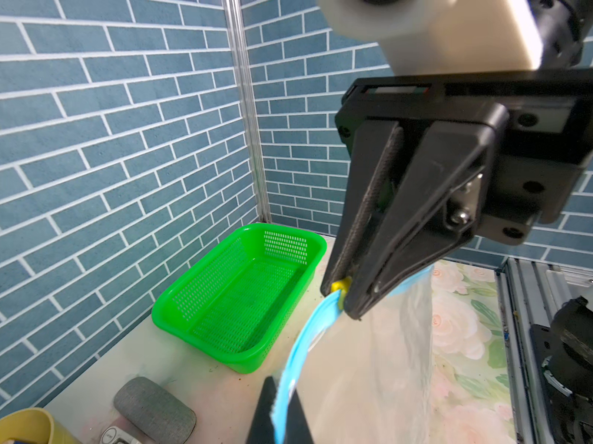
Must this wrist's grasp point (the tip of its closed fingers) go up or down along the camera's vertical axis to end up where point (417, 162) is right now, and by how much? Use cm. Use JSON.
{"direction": "up", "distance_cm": 7.7}

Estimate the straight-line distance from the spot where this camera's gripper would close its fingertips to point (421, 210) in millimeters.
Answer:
81

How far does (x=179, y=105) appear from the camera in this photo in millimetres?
591

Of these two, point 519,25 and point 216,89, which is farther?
point 216,89

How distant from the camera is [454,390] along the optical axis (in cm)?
40.7

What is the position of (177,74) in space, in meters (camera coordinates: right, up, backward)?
(-0.278, 0.318, -0.578)

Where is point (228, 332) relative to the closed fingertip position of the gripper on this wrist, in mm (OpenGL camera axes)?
(-141, -168, -426)

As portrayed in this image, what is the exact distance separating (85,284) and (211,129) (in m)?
0.465

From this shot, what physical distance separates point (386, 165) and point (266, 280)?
573mm

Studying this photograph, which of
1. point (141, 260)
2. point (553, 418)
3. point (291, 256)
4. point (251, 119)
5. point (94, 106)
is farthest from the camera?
point (251, 119)

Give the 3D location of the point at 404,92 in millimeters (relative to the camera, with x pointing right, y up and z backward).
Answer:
(46, 52, -116)

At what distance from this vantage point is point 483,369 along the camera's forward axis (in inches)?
17.16

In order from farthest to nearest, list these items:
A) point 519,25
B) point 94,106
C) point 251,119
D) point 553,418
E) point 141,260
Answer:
point 251,119
point 141,260
point 94,106
point 553,418
point 519,25

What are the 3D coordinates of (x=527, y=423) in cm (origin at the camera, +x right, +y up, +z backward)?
(33.6, -27.6, -37.2)

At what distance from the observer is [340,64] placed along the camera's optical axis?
0.648 meters

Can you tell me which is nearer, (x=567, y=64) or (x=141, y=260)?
(x=567, y=64)

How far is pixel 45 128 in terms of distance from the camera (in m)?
0.380

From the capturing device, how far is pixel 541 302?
0.534m

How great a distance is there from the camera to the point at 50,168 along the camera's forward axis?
0.392 meters

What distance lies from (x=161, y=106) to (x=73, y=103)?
171mm

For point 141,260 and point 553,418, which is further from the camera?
point 141,260

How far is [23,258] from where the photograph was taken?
0.373 meters

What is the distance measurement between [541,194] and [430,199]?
4.9cm

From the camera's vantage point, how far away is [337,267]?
11.7 cm

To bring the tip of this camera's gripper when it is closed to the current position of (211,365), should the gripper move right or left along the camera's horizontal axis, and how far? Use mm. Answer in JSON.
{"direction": "left", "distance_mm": 161}

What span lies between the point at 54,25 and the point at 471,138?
582 mm

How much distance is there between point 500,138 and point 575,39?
0.171ft
